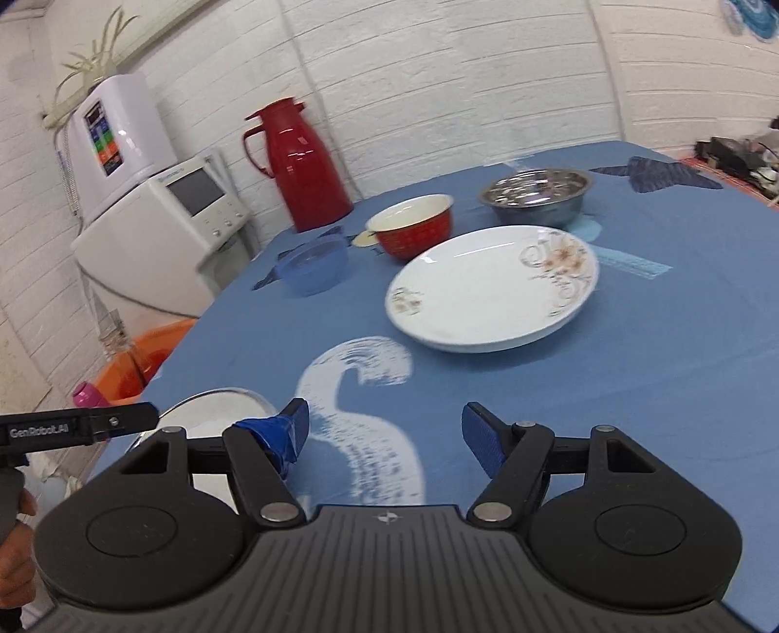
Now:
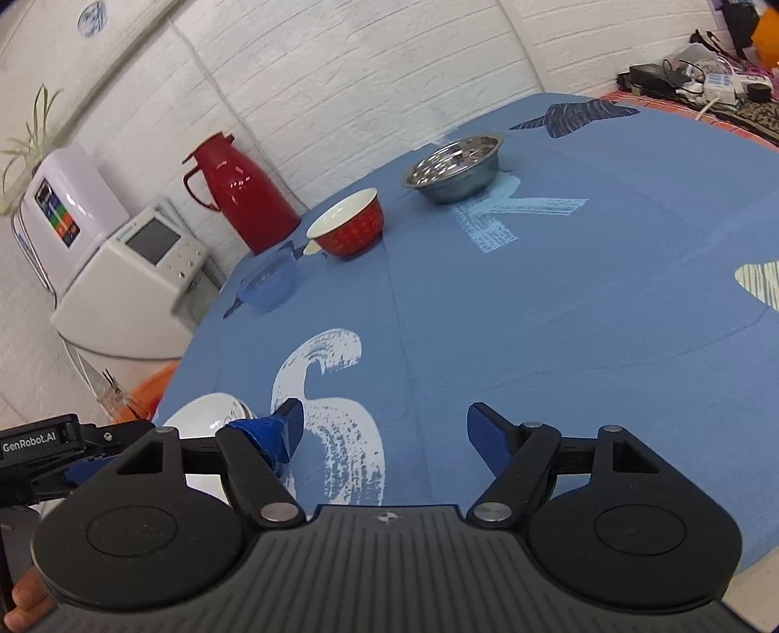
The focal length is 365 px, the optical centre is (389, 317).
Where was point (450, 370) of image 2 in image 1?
[513, 419]
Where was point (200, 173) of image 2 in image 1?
[261, 134]
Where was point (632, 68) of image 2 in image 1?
[713, 139]
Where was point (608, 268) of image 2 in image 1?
[687, 347]
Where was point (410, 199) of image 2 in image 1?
[480, 216]
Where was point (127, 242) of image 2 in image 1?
[168, 186]
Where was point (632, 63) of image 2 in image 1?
[714, 133]
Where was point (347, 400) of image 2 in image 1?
[388, 424]
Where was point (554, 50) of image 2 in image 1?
[643, 102]
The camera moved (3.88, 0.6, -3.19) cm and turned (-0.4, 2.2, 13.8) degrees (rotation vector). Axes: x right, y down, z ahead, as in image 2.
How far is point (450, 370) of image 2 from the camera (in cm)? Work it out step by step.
Same point in image 1: (513, 419)
Lens distortion: too large to triangulate
Depth ≈ 24.2 cm
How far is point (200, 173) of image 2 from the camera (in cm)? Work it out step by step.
Same point in image 1: (261, 134)
Lens distortion: too large to triangulate
Depth ≈ 75.5 cm
